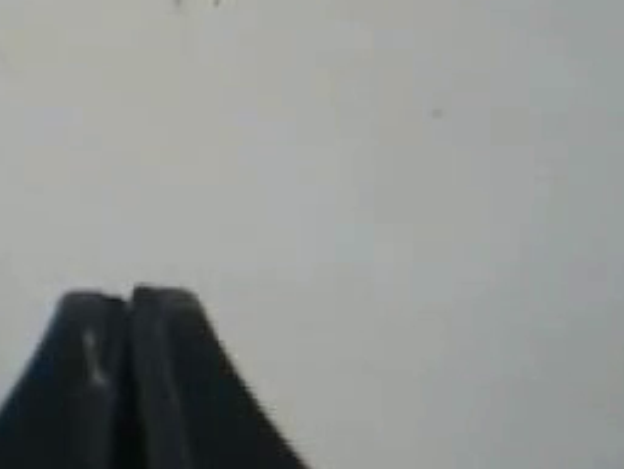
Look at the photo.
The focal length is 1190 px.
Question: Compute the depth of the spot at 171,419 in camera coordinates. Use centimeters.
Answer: about 9.2 cm

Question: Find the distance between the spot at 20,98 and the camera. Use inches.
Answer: about 12.7 in

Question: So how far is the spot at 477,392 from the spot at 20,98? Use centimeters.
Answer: about 14.8 cm

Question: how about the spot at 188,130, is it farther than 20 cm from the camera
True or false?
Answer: true

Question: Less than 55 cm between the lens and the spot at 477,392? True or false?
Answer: true

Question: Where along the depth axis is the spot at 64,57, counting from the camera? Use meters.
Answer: about 0.331 m

